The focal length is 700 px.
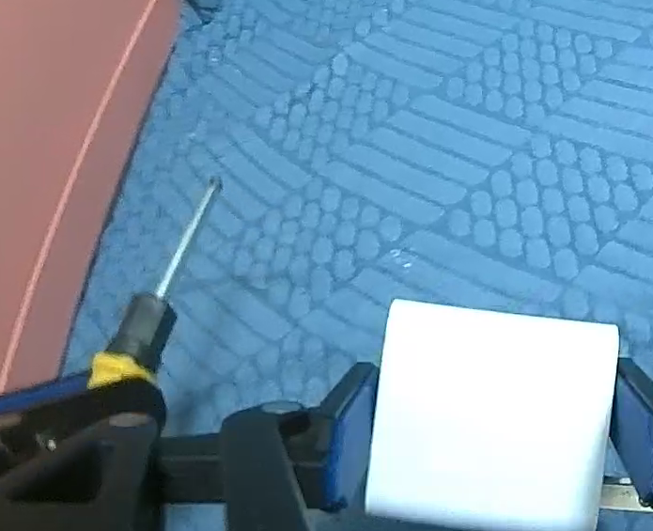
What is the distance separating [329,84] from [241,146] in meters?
0.05

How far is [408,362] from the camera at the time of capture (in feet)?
0.44

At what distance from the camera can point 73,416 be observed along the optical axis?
0.512 feet

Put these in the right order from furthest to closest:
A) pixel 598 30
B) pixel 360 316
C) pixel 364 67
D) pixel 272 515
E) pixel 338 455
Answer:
1. pixel 364 67
2. pixel 598 30
3. pixel 360 316
4. pixel 338 455
5. pixel 272 515

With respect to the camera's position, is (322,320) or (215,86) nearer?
(322,320)

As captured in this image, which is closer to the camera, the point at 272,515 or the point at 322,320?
the point at 272,515

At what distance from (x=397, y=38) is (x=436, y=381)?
0.25 metres

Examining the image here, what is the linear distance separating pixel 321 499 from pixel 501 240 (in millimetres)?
167

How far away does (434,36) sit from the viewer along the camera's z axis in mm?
329

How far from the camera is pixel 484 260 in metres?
0.25

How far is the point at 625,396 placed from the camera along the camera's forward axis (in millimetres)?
117

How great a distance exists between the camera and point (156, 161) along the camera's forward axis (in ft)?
1.15

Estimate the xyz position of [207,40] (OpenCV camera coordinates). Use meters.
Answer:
(-0.072, -0.126, 0.386)

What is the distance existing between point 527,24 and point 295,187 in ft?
0.44

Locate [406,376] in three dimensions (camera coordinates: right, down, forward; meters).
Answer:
(0.015, 0.021, 0.134)

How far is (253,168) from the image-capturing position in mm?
322

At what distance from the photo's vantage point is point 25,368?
278mm

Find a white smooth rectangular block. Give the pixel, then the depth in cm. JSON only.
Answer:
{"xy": [492, 424], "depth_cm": 12.7}
